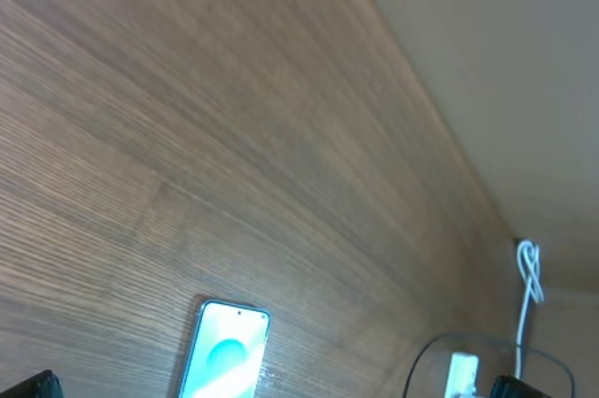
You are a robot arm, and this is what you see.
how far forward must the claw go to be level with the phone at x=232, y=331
19.9 centimetres

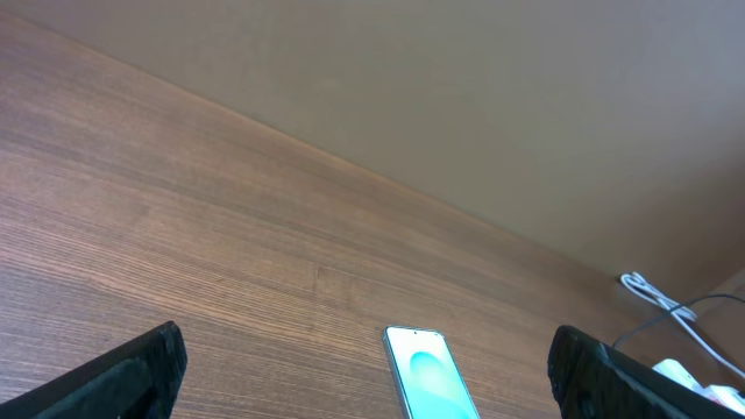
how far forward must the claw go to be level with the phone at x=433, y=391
14.6 centimetres

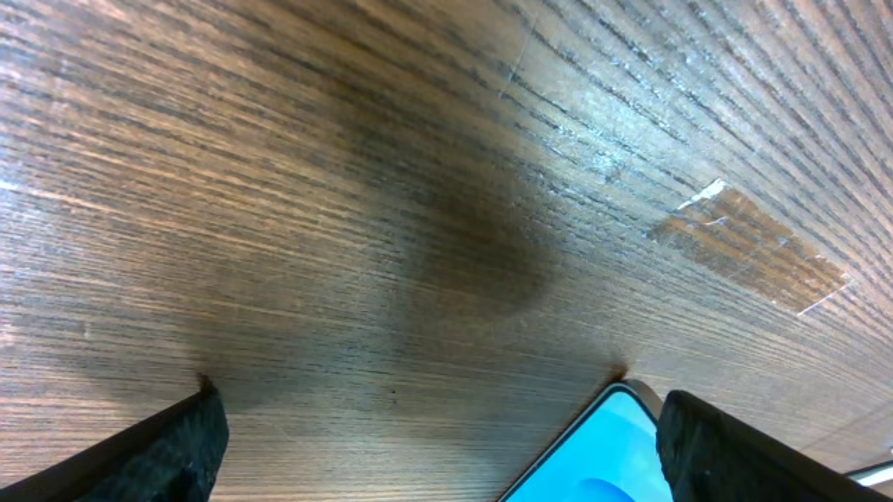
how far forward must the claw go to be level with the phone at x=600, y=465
2.5 centimetres

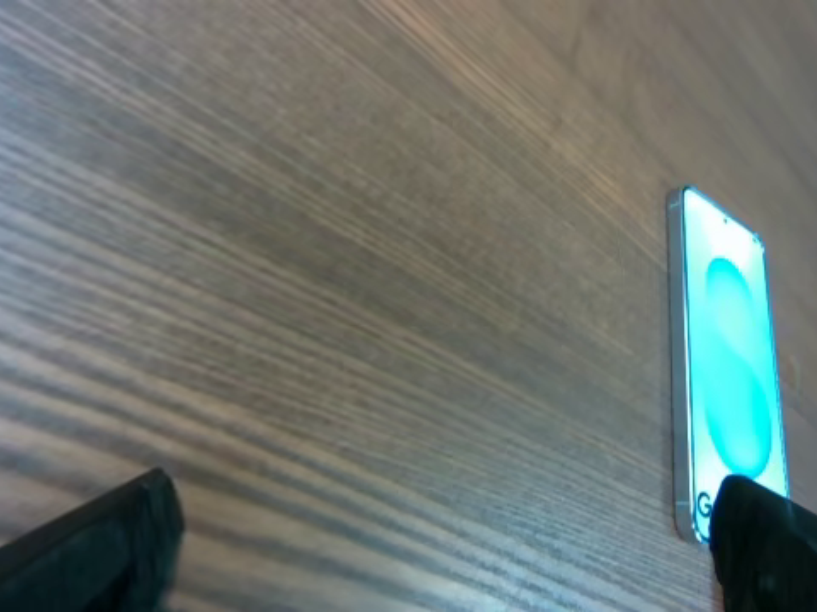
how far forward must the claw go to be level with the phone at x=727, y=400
11.1 centimetres

